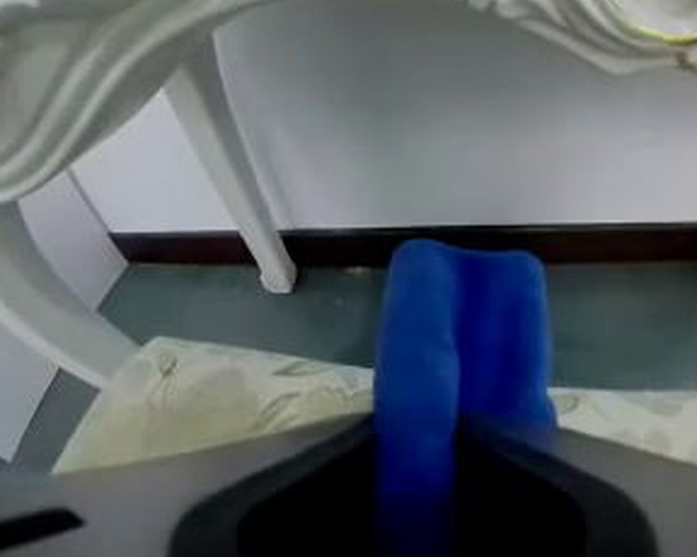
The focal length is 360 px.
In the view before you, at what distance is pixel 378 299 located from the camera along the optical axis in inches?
28.24

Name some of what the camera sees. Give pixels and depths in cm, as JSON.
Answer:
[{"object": "blue cloth", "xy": [461, 316], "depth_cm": 11.3}]

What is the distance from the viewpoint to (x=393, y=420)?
0.101 metres

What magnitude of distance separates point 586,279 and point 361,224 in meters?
0.458

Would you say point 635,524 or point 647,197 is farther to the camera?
point 647,197

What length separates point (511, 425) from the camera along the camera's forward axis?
95 mm

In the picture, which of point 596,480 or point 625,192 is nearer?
point 596,480

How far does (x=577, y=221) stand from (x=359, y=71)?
47.2cm

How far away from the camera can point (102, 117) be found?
111 mm

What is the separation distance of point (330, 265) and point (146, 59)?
2.287 feet

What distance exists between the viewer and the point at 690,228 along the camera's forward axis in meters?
0.510

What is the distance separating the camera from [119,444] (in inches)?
5.47

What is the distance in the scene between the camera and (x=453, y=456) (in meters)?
0.096

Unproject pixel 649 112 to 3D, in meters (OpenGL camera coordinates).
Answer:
(0.452, 0.246, -0.401)

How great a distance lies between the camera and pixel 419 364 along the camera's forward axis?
10.4 cm

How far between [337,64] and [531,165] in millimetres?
349

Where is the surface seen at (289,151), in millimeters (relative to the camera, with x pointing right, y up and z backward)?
(-107, 217, -614)

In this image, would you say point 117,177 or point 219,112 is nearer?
point 219,112
